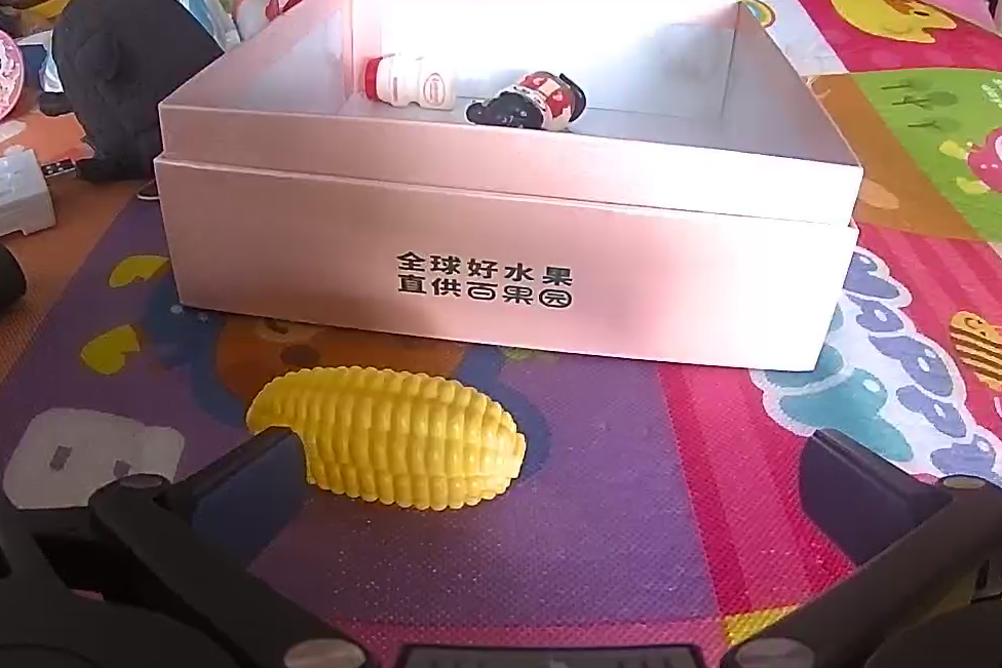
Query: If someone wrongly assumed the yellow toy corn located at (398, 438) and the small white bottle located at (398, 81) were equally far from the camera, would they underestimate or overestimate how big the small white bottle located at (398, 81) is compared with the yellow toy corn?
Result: Underestimate
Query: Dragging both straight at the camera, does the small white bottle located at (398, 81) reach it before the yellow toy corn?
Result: No
